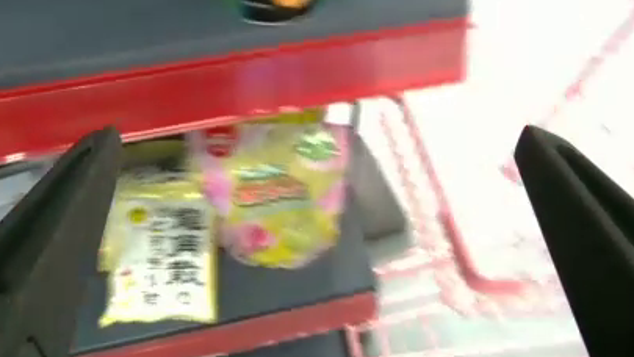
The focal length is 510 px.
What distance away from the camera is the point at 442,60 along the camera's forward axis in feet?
1.043

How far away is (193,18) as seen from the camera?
283mm

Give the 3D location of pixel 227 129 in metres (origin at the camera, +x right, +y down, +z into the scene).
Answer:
(-0.096, -0.052, 0.542)

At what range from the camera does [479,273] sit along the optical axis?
0.456 meters

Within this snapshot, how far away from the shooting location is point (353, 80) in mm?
304

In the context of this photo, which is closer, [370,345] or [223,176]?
[223,176]

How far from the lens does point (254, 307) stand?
0.650 m

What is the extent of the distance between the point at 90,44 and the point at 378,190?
42.28 inches

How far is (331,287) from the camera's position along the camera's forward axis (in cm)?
67.8

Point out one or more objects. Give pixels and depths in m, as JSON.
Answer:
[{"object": "pale green bag", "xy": [279, 185], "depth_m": 0.566}, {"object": "flat packet", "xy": [162, 256], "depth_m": 0.649}, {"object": "cart", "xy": [484, 334], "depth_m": 1.042}]

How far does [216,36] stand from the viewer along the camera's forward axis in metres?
0.272

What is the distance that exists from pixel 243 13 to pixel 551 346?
3.273ft

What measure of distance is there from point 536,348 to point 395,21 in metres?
0.929

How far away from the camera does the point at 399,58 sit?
307 mm

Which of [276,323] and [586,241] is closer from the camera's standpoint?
[586,241]

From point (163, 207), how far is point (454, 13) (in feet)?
1.615

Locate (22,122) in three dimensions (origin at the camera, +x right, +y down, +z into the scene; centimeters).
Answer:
(-15.4, -2.9, 25.5)

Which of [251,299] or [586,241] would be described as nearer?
[586,241]
